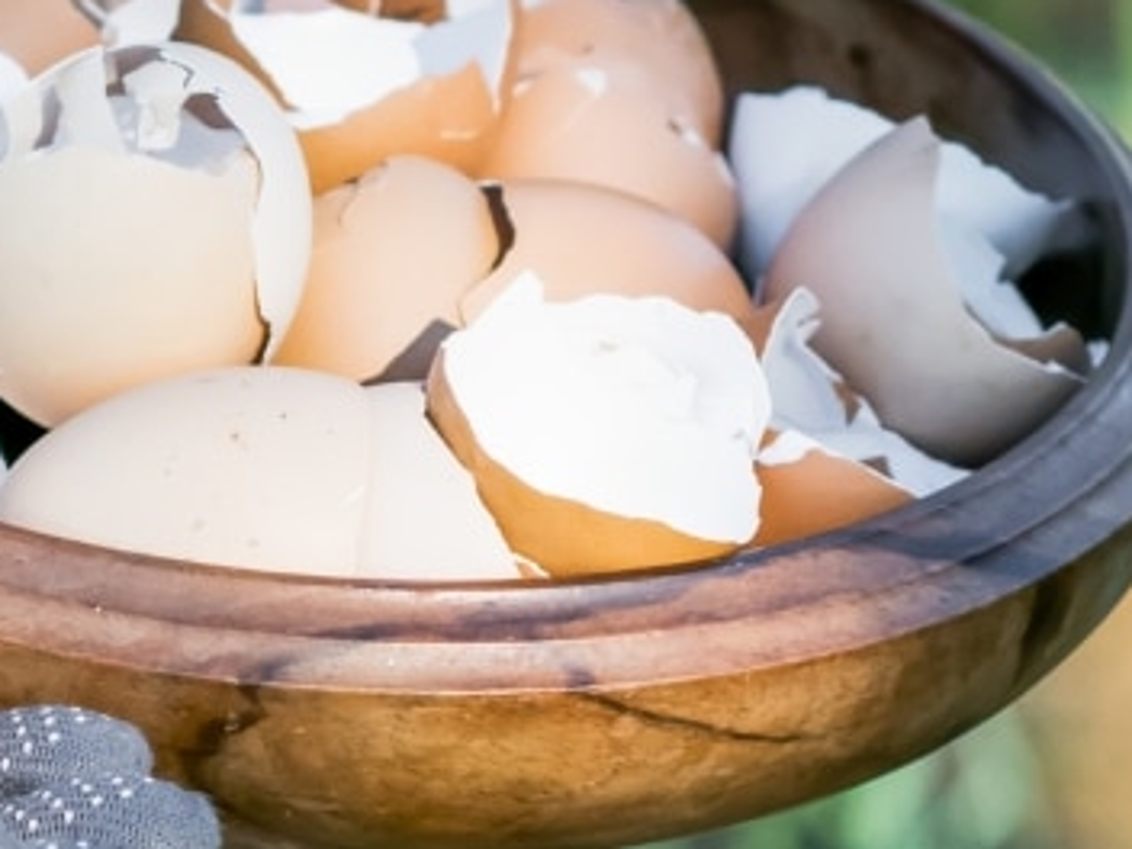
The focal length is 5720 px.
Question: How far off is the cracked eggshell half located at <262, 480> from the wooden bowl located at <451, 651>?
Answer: Approximately 2.2 inches.

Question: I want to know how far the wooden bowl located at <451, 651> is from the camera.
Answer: 25.7 inches or so.

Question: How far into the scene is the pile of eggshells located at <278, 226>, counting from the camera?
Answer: 29.1 inches, roughly.

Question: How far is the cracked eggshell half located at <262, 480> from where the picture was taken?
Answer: Roughly 27.5 inches.

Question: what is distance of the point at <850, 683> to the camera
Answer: That's 26.2 inches.

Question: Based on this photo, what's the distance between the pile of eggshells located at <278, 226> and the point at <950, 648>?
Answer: It's about 4.6 inches.

